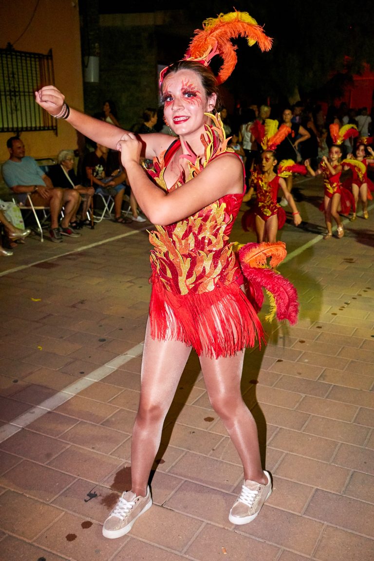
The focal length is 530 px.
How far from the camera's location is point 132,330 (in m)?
5.03

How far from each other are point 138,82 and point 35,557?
14899 millimetres

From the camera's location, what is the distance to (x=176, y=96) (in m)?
2.31

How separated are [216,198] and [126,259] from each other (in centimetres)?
540

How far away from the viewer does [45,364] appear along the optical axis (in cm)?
434

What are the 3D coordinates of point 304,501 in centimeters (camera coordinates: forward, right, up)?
(277, 61, -115)

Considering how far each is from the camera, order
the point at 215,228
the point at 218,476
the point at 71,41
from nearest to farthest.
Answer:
the point at 215,228 → the point at 218,476 → the point at 71,41

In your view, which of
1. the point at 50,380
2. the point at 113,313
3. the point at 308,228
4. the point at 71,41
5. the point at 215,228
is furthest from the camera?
the point at 71,41

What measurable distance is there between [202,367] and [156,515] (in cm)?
82

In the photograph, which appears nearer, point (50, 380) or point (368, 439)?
point (368, 439)

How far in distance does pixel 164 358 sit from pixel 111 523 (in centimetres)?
85

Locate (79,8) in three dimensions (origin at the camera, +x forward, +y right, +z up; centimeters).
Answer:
(1356, -272, 691)

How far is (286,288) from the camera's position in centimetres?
270

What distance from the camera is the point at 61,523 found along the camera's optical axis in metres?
2.63

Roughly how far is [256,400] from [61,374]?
1.53 meters

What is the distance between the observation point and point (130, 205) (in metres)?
10.6

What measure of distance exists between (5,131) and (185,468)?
8.61 meters

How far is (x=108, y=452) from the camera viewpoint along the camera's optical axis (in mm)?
3188

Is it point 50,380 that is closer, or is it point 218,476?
point 218,476

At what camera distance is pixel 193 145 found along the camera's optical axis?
2.41 metres

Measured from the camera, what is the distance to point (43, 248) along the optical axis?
26.4ft

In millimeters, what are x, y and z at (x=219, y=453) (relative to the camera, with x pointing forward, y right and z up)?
(3186, 193, -1032)

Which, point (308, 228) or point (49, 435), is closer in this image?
point (49, 435)
